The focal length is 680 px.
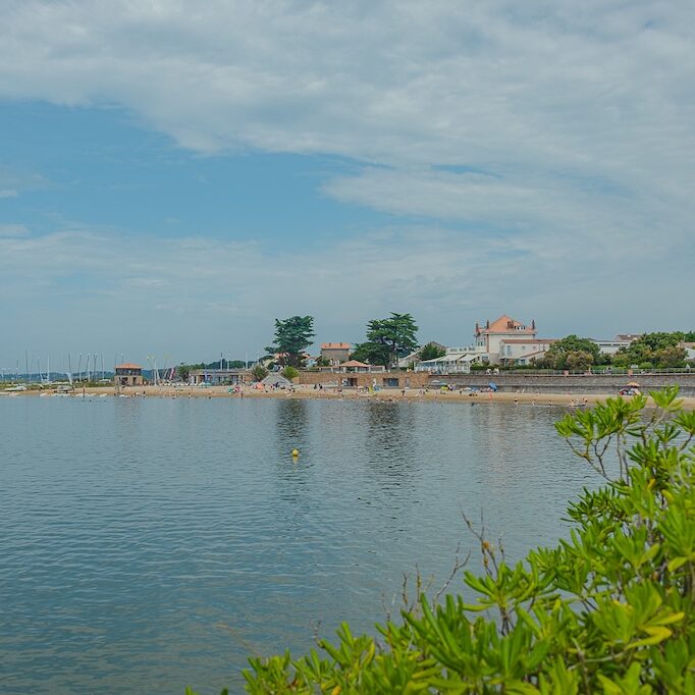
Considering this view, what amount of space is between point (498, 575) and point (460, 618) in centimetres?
77

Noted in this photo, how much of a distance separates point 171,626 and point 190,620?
1.69 feet

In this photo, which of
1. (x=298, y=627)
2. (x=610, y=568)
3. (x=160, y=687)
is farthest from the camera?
(x=298, y=627)

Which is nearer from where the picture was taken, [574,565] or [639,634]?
[639,634]

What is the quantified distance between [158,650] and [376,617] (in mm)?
5423

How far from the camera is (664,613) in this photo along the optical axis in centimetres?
440

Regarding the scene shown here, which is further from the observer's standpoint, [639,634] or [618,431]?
[618,431]

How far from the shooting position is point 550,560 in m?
6.46

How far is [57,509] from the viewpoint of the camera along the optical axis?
3084 centimetres

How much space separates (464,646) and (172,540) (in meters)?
22.4

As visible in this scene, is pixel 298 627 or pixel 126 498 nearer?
pixel 298 627

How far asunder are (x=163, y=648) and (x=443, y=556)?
971 centimetres

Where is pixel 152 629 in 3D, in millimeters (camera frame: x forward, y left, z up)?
(17016, 4901, -7077)

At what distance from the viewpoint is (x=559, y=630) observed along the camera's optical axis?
4.88 meters

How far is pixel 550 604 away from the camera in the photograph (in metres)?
5.78

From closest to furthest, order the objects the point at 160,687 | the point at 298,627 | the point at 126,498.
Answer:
the point at 160,687 < the point at 298,627 < the point at 126,498

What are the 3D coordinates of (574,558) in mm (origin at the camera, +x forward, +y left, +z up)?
(6109, -2045, -1907)

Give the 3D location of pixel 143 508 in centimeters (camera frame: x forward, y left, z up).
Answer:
(3083, 930, -730)

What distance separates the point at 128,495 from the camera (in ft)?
111

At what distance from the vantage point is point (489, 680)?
14.2 ft

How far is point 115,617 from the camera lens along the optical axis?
17.7 m

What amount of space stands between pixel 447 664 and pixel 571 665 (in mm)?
1253

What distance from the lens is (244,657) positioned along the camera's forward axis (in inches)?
611
